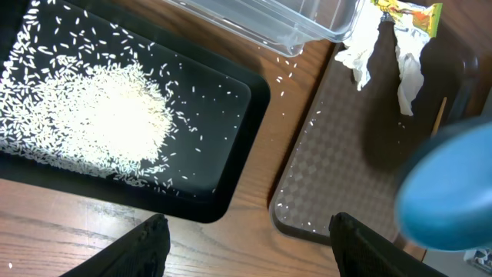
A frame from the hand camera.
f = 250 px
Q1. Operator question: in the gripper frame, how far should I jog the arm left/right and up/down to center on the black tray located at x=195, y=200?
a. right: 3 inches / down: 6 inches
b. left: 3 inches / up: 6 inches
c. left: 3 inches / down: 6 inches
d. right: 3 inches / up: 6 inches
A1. c. left: 3 inches / down: 6 inches

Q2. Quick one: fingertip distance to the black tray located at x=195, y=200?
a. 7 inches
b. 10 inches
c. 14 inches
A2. b. 10 inches

